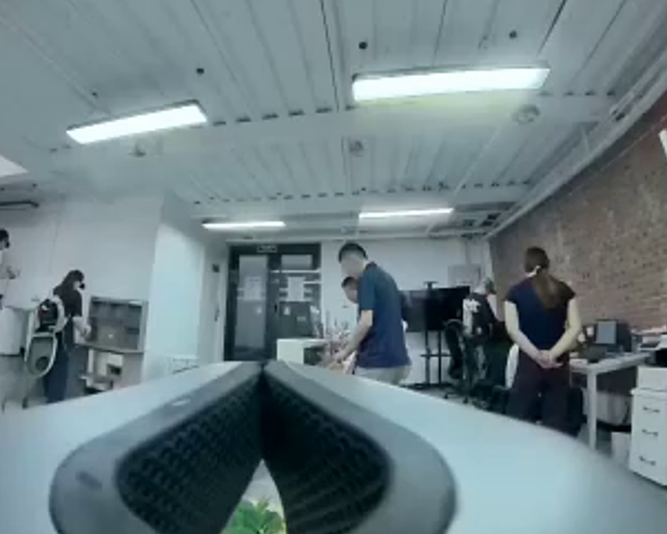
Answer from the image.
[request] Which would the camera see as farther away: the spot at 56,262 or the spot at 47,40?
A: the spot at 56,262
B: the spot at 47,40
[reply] A
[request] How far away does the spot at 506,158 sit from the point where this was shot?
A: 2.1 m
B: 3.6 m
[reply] B
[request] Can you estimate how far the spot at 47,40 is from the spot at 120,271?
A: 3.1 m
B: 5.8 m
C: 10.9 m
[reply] A
